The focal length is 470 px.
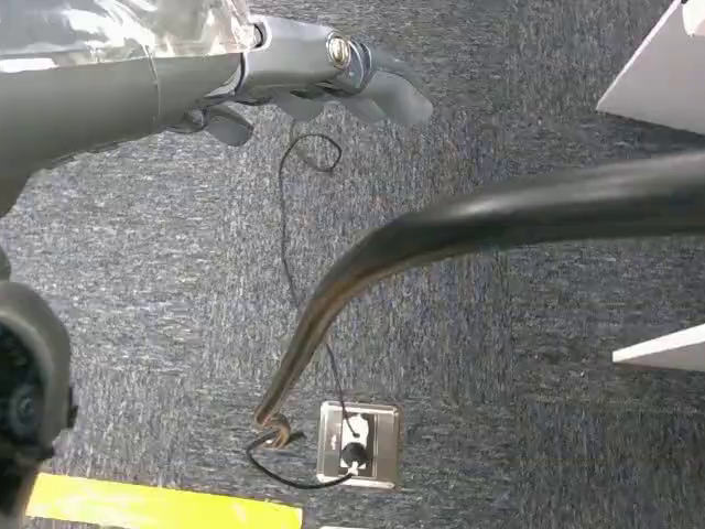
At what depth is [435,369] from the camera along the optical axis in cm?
70.8

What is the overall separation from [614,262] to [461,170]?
10.73 inches

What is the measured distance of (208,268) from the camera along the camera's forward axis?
74.4 cm

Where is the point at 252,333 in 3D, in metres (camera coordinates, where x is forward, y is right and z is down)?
(0.720, -0.155, 0.106)

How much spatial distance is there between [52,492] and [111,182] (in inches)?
19.46

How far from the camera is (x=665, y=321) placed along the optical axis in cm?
72.8

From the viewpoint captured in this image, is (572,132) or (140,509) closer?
(140,509)

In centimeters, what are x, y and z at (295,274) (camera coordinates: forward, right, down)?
(74.3, -9.1, 1.6)

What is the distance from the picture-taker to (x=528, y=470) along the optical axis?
26.44 inches

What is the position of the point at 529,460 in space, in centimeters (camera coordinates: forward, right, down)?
(67.5, 24.5, 27.4)

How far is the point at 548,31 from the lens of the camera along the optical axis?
2.815 feet

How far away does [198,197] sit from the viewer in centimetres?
77.3

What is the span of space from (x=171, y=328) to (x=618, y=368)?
671 mm

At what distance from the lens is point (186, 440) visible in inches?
26.72

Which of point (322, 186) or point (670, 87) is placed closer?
point (670, 87)

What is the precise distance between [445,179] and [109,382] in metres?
0.623

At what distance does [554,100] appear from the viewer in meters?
0.824

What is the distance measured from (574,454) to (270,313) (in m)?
0.478

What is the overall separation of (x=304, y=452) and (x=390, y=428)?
0.423ft

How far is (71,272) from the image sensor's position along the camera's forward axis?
2.421 feet
